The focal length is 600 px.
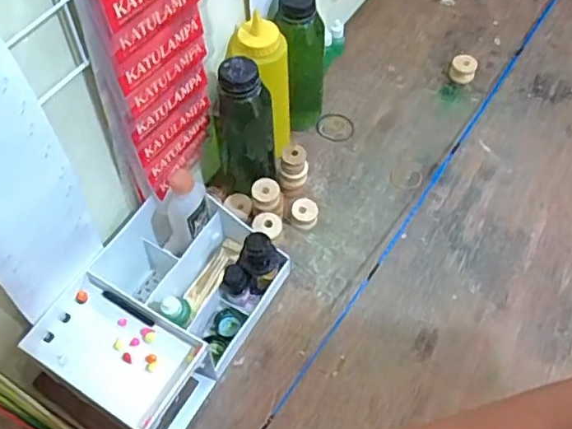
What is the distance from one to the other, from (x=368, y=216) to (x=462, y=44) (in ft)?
1.141

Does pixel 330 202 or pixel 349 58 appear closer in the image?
pixel 330 202

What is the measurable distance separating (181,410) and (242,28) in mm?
390

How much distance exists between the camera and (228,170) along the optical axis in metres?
0.702

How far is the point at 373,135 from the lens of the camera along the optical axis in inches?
30.54

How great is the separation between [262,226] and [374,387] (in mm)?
203

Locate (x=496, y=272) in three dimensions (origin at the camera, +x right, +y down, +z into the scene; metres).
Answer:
(0.233, 0.063, 0.676)

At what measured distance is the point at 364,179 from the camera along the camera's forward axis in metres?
0.749

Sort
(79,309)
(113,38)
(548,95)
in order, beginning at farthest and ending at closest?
(548,95), (79,309), (113,38)

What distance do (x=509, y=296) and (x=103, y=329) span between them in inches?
16.56

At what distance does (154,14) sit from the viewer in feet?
1.497

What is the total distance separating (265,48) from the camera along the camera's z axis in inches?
24.32

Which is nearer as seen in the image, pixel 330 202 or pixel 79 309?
pixel 79 309

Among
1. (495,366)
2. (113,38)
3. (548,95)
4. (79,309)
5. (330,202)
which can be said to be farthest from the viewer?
(548,95)

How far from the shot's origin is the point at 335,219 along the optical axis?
0.716m

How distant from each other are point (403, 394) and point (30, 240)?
381 millimetres

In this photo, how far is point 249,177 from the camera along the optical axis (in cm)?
69.8

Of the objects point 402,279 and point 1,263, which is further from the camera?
point 402,279

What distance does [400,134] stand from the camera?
775 millimetres

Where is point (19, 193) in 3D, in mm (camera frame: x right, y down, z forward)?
(-187, -14, 419)

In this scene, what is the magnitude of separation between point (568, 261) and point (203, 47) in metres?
0.462

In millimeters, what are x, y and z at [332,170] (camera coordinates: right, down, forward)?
(58, -56, 758)

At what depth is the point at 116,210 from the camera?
0.606 meters
